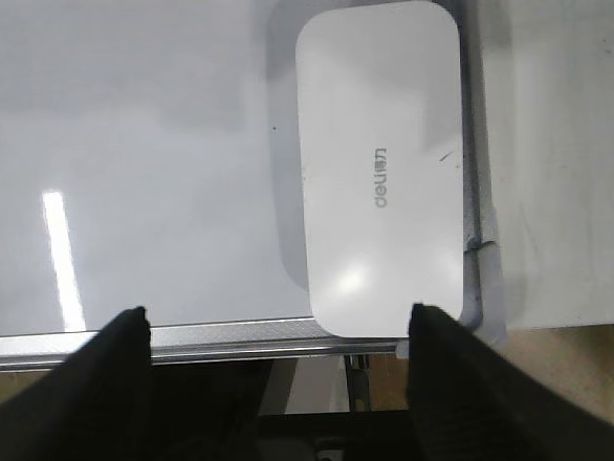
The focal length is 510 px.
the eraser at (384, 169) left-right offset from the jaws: 4.6 cm right
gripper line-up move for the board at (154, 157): 5.8 cm left; 0.1 cm up
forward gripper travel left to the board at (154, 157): 15.1 cm
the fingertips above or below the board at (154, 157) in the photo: below
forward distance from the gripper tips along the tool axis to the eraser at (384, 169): 9.9 cm
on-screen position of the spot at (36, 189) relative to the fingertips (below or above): above
